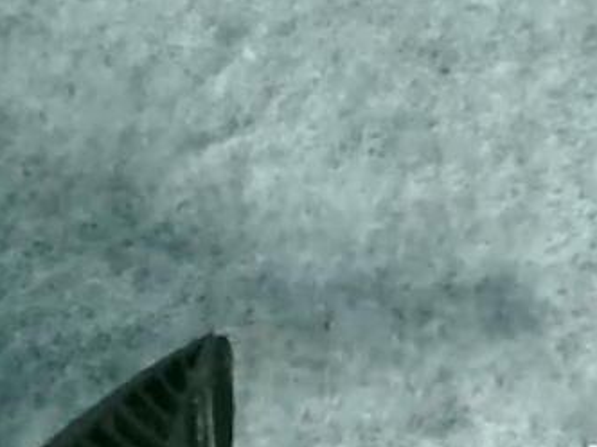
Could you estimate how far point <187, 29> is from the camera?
13.4cm
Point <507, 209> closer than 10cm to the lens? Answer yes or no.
No
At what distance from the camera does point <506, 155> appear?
13.7cm
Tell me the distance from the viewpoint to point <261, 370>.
13.7cm
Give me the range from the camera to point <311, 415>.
13.8cm
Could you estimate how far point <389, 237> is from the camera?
13.7cm
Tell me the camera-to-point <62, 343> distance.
13.5cm
